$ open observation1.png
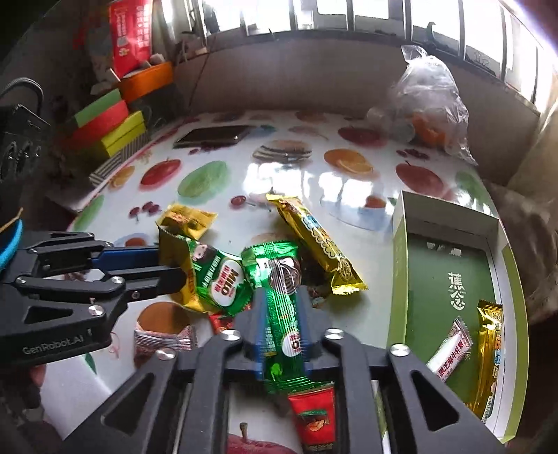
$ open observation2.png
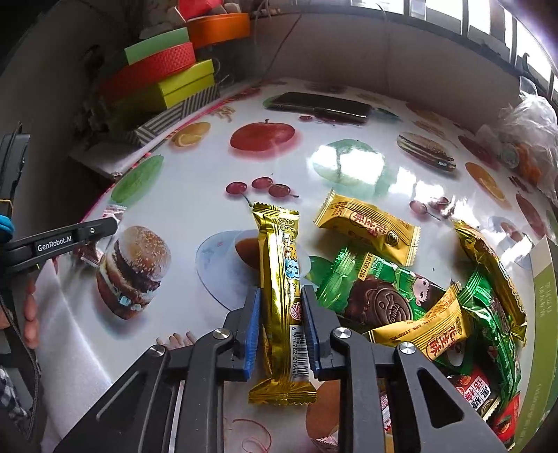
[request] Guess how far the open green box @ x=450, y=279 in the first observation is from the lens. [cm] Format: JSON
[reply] {"value_cm": 15.7}
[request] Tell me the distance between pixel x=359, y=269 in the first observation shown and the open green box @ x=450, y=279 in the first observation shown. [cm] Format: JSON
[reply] {"value_cm": 9.9}
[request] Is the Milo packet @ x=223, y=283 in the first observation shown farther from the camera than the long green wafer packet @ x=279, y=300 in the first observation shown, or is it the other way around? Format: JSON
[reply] {"value": "Milo packet"}
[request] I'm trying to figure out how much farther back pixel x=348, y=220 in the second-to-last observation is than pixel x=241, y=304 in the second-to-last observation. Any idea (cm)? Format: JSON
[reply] {"value_cm": 5.7}
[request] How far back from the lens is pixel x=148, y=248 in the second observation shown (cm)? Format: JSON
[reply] {"value_cm": 16.8}
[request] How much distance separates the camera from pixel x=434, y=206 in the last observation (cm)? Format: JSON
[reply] {"value_cm": 16.7}
